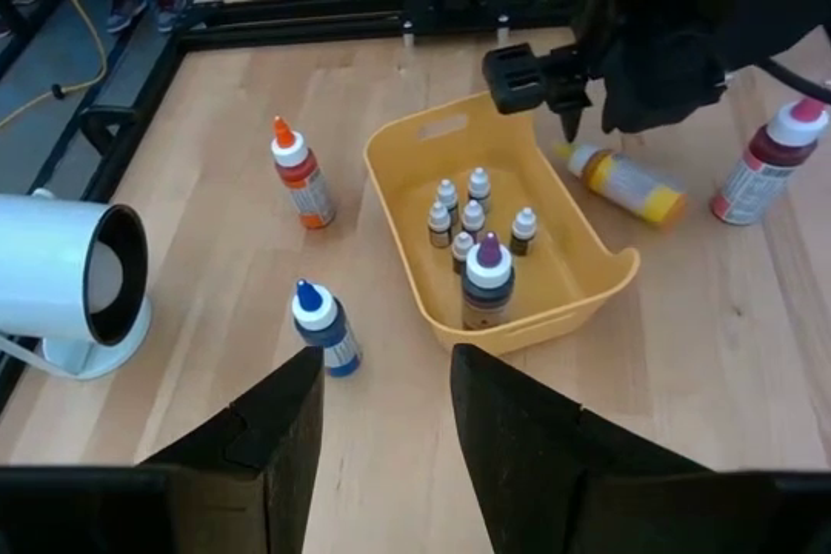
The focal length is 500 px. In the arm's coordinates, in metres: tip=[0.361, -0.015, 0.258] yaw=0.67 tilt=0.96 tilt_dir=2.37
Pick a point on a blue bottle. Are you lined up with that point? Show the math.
Blue bottle: pixel (323, 327)
Going straight down, the gripper lands at: (438, 537)
Error right in the image: about -0.059 m
Error up in the image: about 0.113 m
Image right, in the arm's axes = (cos(yaw), sin(yaw)) = (cos(0.67), sin(0.67)) = (0.784, 0.621)
Image up, in the arm's axes = (-sin(yaw), cos(yaw)) = (-0.621, 0.784)
Move = error right * image right + error up * image up = -0.059 * (0.784, 0.621) + 0.113 * (-0.621, 0.784) = (-0.116, 0.052) m
New position = tip + move = (0.361, -0.015) + (-0.116, 0.052) = (0.245, 0.037) m
Distance to move = sqrt((-0.116)^2 + 0.052^2) = 0.127 m
Lined up (within 0.02 m)? 0.127 >= 0.02, so no
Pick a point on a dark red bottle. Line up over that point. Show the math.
Dark red bottle: pixel (765, 162)
Going straight down, the gripper lands at: (438, 537)
Error right in the image: about 0.251 m
Error up in the image: about 0.217 m
Image right, in the arm's axes = (cos(yaw), sin(yaw)) = (cos(0.67), sin(0.67)) = (0.784, 0.621)
Image up, in the arm's axes = (-sin(yaw), cos(yaw)) = (-0.621, 0.784)
Move = error right * image right + error up * image up = 0.251 * (0.784, 0.621) + 0.217 * (-0.621, 0.784) = (0.062, 0.326) m
New position = tip + move = (0.361, -0.015) + (0.062, 0.326) = (0.423, 0.311) m
Distance to move = sqrt(0.062^2 + 0.326^2) = 0.332 m
Already lined up (within 0.02 m)? 0.332 >= 0.02, so no
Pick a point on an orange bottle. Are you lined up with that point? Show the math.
Orange bottle: pixel (302, 174)
Going straight down, the gripper lands at: (438, 537)
Error right in the image: about -0.082 m
Error up in the image: about 0.263 m
Image right, in the arm's axes = (cos(yaw), sin(yaw)) = (cos(0.67), sin(0.67)) = (0.784, 0.621)
Image up, in the arm's axes = (-sin(yaw), cos(yaw)) = (-0.621, 0.784)
Move = error right * image right + error up * image up = -0.082 * (0.784, 0.621) + 0.263 * (-0.621, 0.784) = (-0.228, 0.155) m
New position = tip + move = (0.361, -0.015) + (-0.228, 0.155) = (0.133, 0.140) m
Distance to move = sqrt((-0.228)^2 + 0.155^2) = 0.276 m
Lined up (within 0.02 m)? 0.276 >= 0.02, so no
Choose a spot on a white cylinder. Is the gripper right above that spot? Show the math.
White cylinder: pixel (5, 283)
Going straight down, the gripper lands at: (438, 537)
Error right in the image: about -0.264 m
Error up in the image: about 0.137 m
Image right, in the arm's axes = (cos(yaw), sin(yaw)) = (cos(0.67), sin(0.67)) = (0.784, 0.621)
Image up, in the arm's axes = (-sin(yaw), cos(yaw)) = (-0.621, 0.784)
Move = error right * image right + error up * image up = -0.264 * (0.784, 0.621) + 0.137 * (-0.621, 0.784) = (-0.292, -0.057) m
New position = tip + move = (0.361, -0.015) + (-0.292, -0.057) = (0.069, -0.072) m
Distance to move = sqrt((-0.292)^2 + (-0.057)^2) = 0.298 m
Lined up (within 0.02 m)? 0.298 >= 0.02, so no
